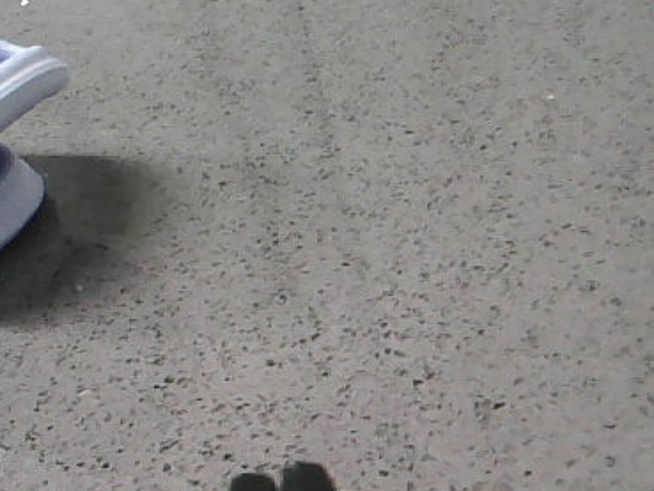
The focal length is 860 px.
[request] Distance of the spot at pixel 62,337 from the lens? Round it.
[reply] ~29 cm
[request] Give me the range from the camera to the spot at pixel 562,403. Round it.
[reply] ~22 cm
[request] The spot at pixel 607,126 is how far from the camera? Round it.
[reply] ~31 cm
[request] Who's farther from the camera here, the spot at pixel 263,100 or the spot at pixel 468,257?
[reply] the spot at pixel 263,100
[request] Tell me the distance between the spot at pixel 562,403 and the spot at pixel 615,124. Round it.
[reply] ~12 cm
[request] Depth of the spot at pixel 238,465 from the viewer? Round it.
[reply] ~23 cm
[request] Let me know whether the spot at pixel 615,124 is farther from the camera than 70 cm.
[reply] nope
